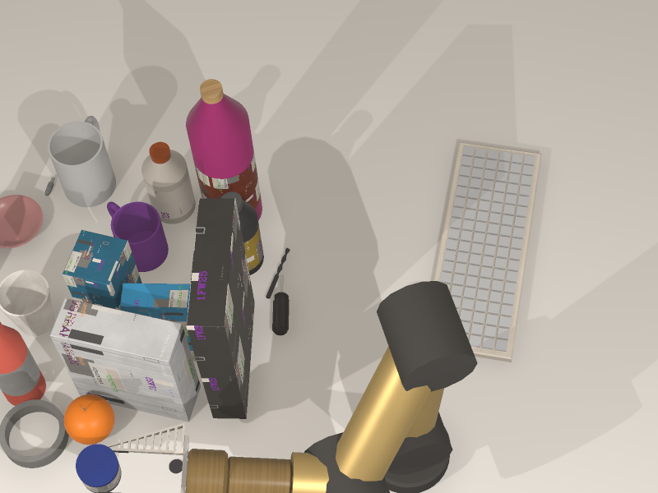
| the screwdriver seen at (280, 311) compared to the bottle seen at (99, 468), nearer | bottle |
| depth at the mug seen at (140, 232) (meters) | 2.0 |
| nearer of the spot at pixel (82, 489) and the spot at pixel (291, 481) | spot at pixel (291, 481) |
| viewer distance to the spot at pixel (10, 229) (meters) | 2.0 |
